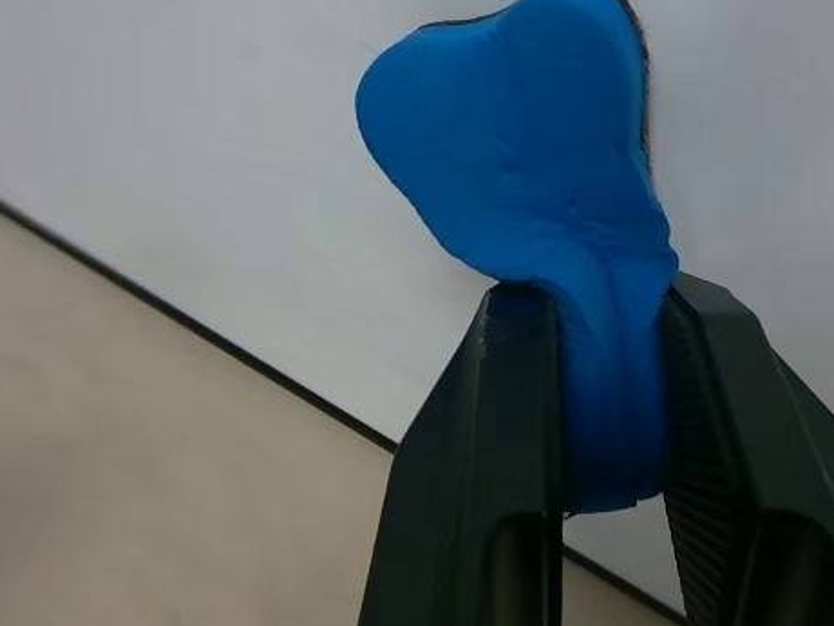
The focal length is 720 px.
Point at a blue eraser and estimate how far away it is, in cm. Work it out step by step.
Location: (502, 120)
Endpoints: (477, 19), (652, 494)
Size in pixels = √((652 − 477)² + (494 − 19)²) = 506 px
Physical size ≈ 5.9 cm
Depth = focal length × physical size / size in pixels = 720 × 5.9 / 506 = 8.4 cm
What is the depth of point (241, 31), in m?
0.117
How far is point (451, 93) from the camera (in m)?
0.087
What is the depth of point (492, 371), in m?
0.069
